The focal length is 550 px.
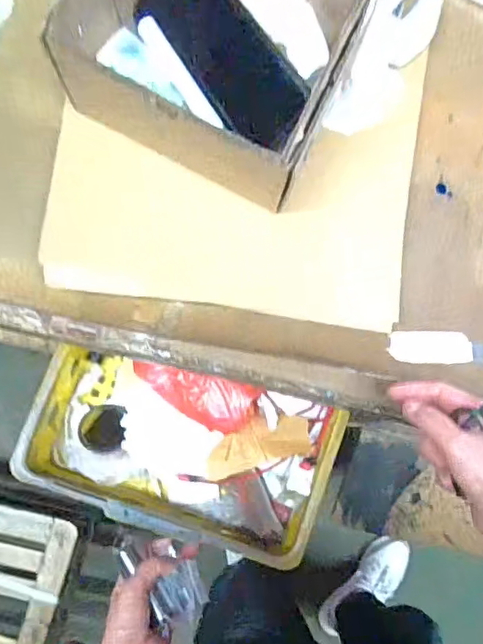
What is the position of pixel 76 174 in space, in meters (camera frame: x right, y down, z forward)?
(-0.141, -0.124, 0.509)

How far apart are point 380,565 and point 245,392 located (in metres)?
0.807

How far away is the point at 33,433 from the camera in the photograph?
0.609m

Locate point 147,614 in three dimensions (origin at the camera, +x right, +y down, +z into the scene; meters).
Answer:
(-0.091, 0.283, 0.510)

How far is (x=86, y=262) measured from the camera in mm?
497

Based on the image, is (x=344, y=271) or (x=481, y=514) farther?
(x=344, y=271)

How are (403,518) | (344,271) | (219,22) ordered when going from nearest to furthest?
(219,22), (344,271), (403,518)

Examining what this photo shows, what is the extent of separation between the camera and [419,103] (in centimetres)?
54.2

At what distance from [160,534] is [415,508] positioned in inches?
14.13

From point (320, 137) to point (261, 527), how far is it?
43.0 cm

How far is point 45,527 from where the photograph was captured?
85.0 cm

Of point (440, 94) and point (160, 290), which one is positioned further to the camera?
point (440, 94)

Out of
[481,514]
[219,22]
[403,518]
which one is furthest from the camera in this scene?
[403,518]

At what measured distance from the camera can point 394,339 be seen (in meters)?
0.505

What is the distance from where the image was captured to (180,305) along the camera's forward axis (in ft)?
1.647

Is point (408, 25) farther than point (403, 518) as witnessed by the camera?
No

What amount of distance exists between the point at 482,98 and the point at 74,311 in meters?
0.438

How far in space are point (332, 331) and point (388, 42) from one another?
0.263 m

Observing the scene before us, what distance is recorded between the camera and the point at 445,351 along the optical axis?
0.501 metres

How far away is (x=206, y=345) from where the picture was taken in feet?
1.650

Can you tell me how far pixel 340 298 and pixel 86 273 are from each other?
227mm

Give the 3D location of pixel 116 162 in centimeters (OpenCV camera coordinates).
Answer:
(-10.9, -13.7, 51.8)

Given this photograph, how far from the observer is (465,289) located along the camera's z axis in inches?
20.72
